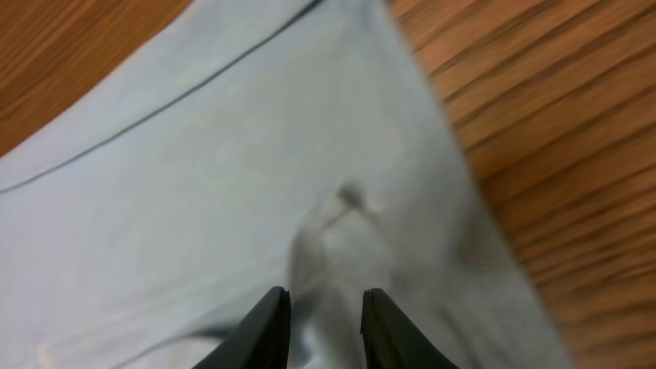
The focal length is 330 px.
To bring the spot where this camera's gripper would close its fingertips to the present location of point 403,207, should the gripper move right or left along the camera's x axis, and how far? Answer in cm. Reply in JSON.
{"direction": "right", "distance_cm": 2.9}

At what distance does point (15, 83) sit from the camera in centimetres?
19.3

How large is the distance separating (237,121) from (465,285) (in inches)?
4.42

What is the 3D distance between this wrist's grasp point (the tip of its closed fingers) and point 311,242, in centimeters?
4.5

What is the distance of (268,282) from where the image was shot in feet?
0.481

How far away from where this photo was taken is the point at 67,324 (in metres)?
0.195

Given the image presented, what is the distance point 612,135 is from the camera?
10.1 cm

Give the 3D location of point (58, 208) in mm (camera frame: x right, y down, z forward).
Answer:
(-153, 15, 189)

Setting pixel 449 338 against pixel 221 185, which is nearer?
pixel 449 338

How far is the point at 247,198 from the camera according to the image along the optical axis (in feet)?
0.481

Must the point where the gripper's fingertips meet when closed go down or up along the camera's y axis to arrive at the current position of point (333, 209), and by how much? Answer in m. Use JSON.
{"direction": "up", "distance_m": 0.024}

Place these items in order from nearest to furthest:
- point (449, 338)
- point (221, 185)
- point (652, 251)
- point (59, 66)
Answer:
point (652, 251) → point (449, 338) → point (221, 185) → point (59, 66)

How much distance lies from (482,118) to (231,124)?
0.100 meters

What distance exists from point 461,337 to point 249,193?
101mm

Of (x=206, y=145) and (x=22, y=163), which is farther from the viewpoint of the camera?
(x=22, y=163)

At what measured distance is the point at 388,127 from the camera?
0.123m

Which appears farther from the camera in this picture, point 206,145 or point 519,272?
point 206,145

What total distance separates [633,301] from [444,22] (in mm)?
108

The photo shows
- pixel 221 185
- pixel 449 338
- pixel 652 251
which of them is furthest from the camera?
pixel 221 185

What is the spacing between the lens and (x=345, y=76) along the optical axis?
12.7cm

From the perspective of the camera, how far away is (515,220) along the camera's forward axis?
112mm

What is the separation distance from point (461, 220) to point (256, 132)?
89 millimetres

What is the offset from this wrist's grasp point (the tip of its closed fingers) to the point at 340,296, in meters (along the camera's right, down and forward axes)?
(0.007, 0.011, 0.041)

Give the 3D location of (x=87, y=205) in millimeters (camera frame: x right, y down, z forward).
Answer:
(-130, 12, 181)

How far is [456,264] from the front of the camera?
0.119 m

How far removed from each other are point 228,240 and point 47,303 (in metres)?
0.141

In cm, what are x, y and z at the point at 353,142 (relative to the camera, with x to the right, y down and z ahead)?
(1.1, -1.6, 12.8)
